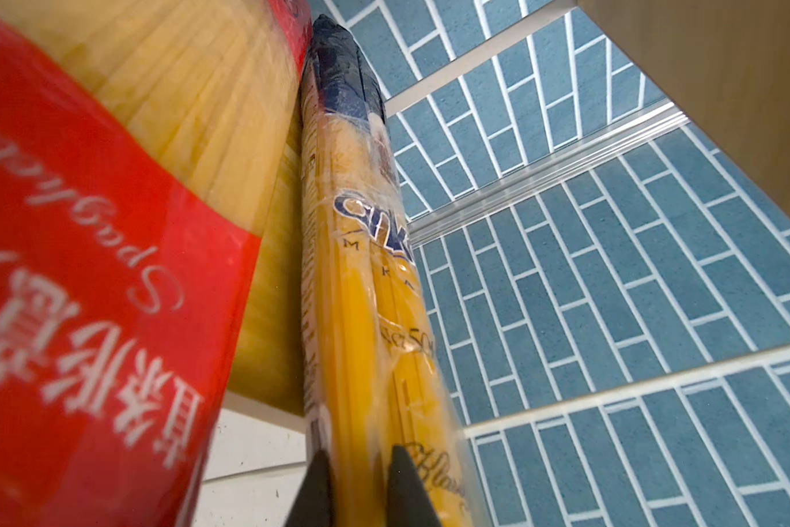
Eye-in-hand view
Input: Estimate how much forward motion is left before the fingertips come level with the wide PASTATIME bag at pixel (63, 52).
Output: 0.5 inches.
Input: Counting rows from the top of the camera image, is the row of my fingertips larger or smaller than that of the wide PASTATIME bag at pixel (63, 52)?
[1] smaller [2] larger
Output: [2] larger
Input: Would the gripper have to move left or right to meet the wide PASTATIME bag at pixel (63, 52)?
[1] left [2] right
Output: [1] left
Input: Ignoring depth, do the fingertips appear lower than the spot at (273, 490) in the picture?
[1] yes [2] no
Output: [2] no
